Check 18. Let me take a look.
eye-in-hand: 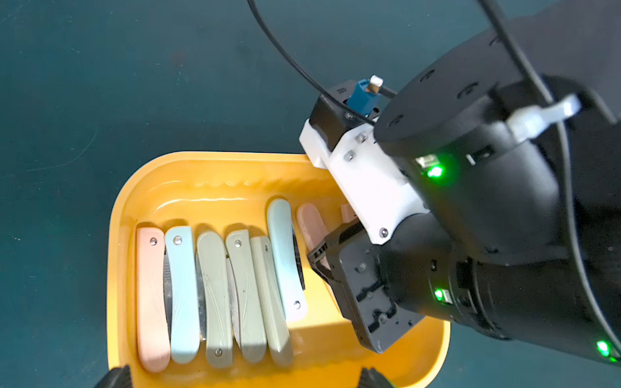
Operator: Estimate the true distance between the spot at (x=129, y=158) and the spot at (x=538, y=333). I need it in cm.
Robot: 26.8 centimetres
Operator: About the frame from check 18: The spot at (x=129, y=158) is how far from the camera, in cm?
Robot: 24.9 centimetres
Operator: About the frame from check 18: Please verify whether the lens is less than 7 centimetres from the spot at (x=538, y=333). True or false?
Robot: False
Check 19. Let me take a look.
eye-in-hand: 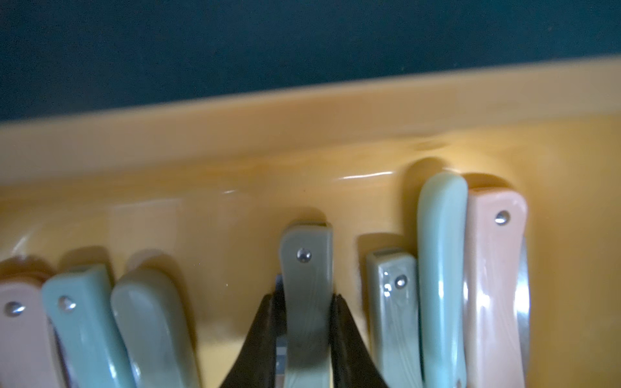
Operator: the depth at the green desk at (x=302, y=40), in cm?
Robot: 7.8 centimetres
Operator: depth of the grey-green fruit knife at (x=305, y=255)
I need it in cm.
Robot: 8.1 centimetres
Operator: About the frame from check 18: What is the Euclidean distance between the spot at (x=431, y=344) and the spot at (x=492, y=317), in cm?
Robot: 12.4 centimetres
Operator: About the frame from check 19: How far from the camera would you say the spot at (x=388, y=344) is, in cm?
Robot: 8.7 centimetres
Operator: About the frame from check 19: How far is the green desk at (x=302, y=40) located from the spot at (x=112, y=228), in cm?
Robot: 10.0 centimetres
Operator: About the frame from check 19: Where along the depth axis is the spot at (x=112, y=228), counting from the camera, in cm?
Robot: 8.6 centimetres
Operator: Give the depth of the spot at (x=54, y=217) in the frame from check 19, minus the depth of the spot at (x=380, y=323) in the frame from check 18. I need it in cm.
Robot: -11.6 centimetres
